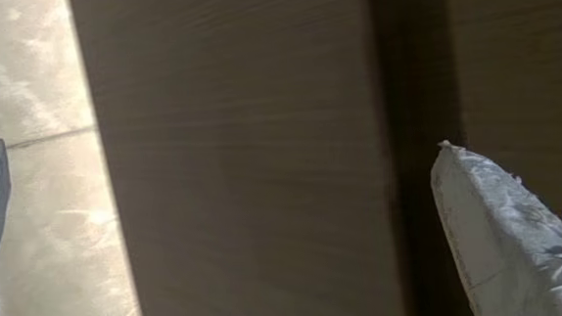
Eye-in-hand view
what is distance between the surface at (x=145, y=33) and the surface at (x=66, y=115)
around 29.4 cm
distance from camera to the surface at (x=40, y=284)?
around 58.0 cm
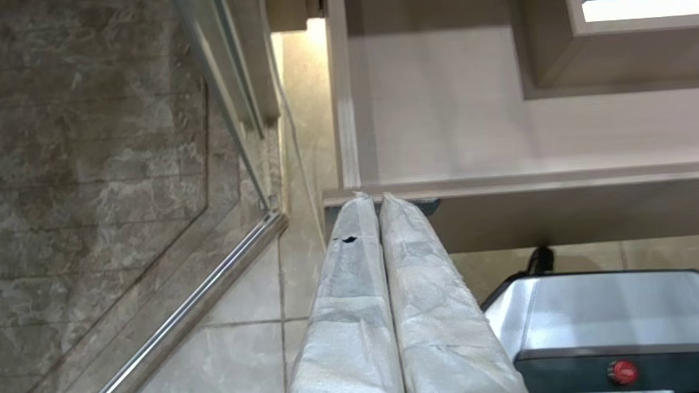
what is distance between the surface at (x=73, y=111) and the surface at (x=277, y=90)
around 36.7 cm
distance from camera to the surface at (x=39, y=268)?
around 79.8 cm
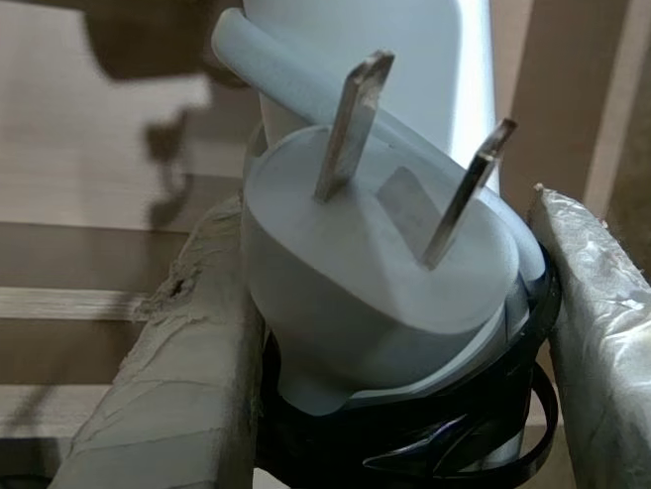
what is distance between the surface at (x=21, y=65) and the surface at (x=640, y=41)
around 39.6 cm
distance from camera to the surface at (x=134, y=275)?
around 40.6 cm
